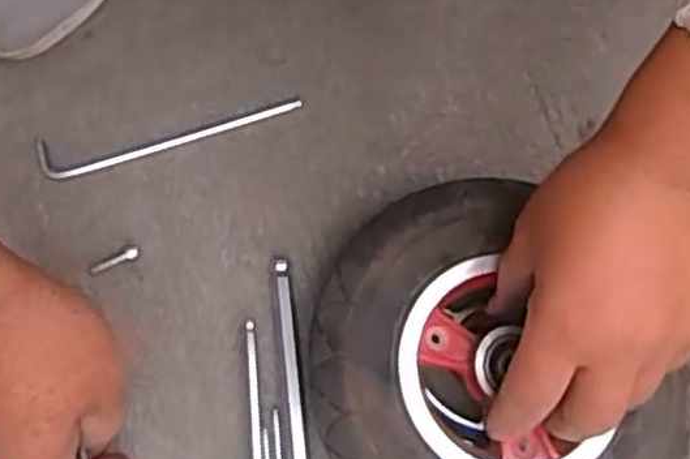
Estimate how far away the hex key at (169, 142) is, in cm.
51.1
